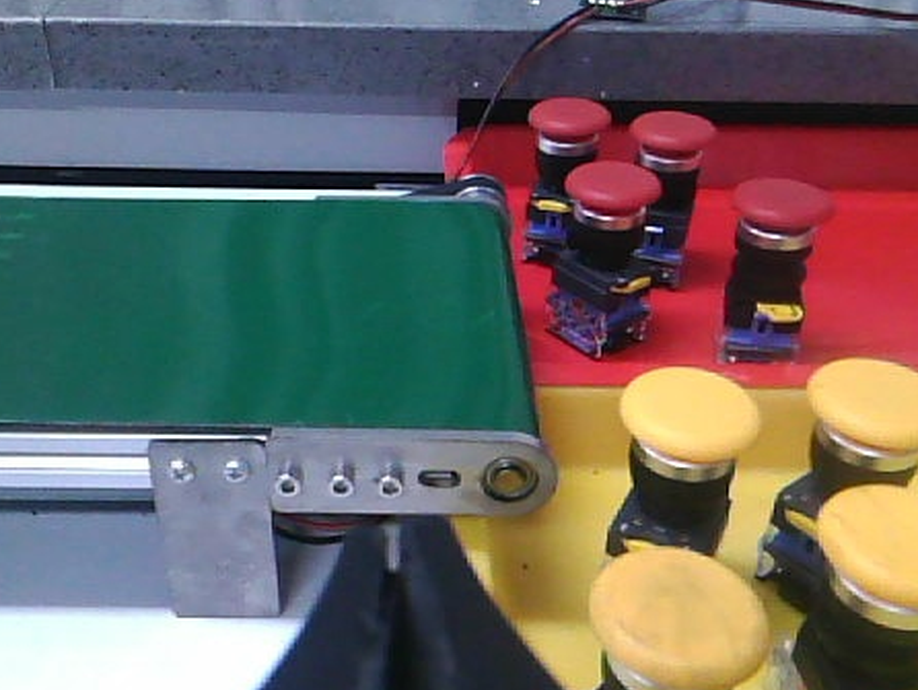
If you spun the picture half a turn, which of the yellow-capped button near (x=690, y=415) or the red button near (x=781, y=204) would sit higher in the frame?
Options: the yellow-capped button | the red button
the yellow-capped button

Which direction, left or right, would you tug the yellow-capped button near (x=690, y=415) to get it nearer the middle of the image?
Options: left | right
left

